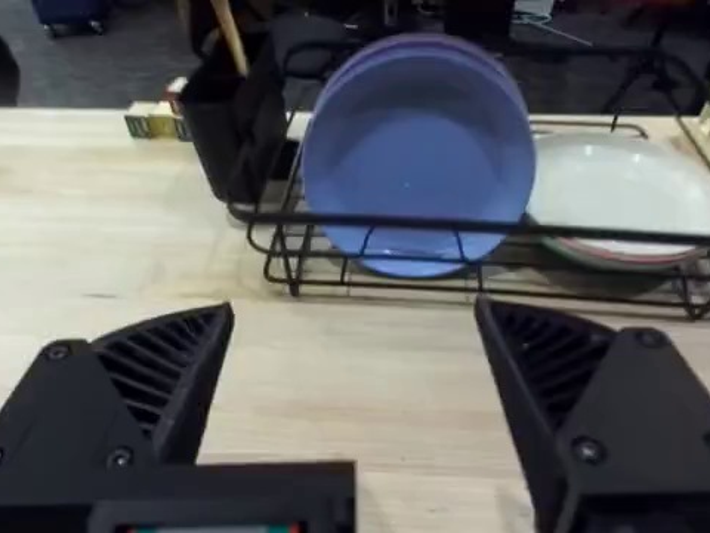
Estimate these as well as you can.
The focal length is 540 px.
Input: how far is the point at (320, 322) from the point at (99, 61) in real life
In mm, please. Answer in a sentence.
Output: I get 3121 mm.
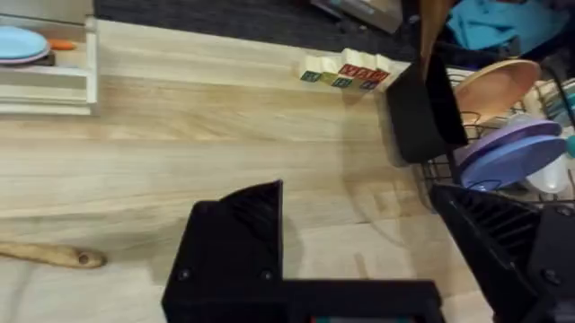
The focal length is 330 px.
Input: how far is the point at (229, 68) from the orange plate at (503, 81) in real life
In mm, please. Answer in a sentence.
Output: I get 496 mm.
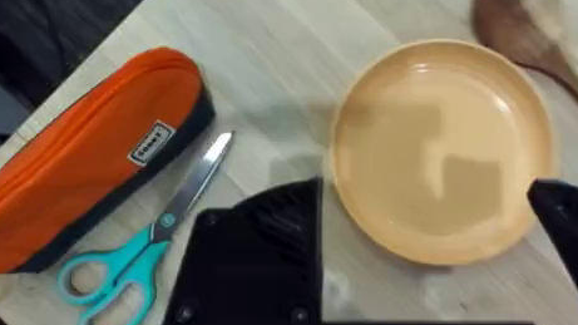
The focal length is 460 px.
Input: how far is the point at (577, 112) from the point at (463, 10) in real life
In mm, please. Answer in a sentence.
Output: I get 130 mm.
